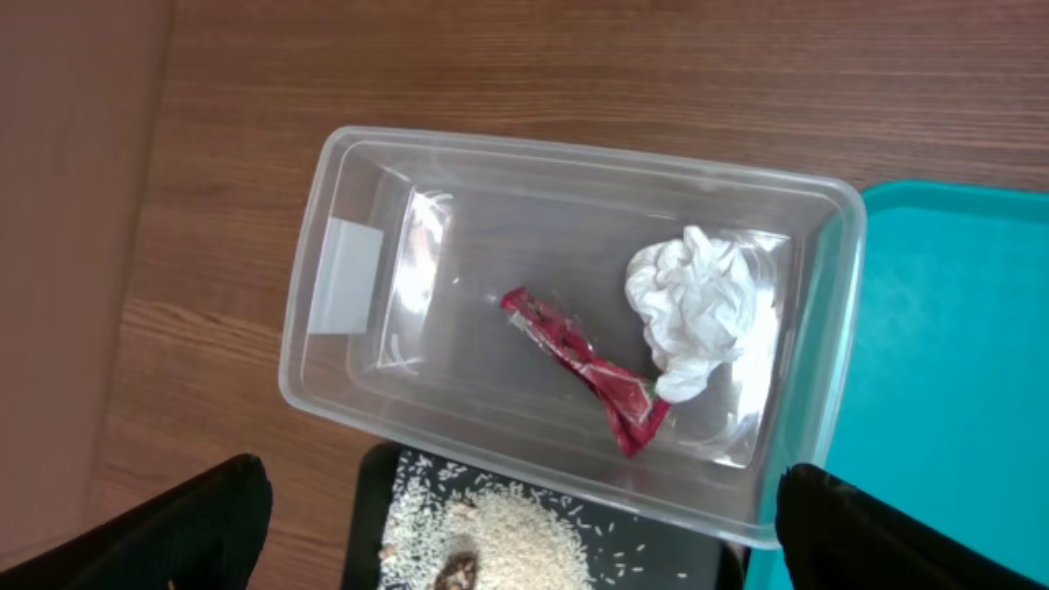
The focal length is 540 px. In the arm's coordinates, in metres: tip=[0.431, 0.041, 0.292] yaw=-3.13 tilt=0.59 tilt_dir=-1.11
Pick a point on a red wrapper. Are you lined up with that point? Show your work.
Red wrapper: at (635, 408)
Going straight down, the gripper lands at: (636, 376)
Error right in the image ≈ -0.001 m
Error up in the image ≈ -0.021 m
Image right, in the arm's axes = (cos(yaw), sin(yaw)) = (cos(-3.13), sin(-3.13)) = (-1.000, -0.012)
Image up, in the arm's axes = (-sin(yaw), cos(yaw)) = (0.012, -1.000)
Move = error right × image right + error up × image up = -0.001 × (-1.000, -0.012) + (-0.021) × (0.012, -1.000) = (0.001, 0.021) m
New position = tip + move = (0.431, 0.041) + (0.001, 0.021) = (0.432, 0.062) m
Distance to move = √(0.001² + 0.021²) = 0.021 m
Lined up (within 0.02 m)? 0.021 ≥ 0.02, so no
